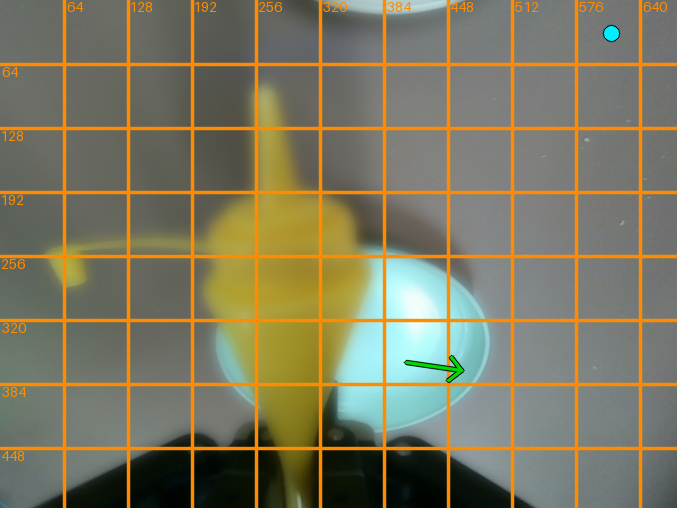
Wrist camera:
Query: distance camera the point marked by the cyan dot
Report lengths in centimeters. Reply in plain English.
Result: The camera is 20.5 centimetres from the point marked by the cyan dot.
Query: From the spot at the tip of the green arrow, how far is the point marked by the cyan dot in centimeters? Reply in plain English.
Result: It's about 23.7 centimetres.
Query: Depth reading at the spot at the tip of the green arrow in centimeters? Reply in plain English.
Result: I'd estimate 32.2 centimetres.
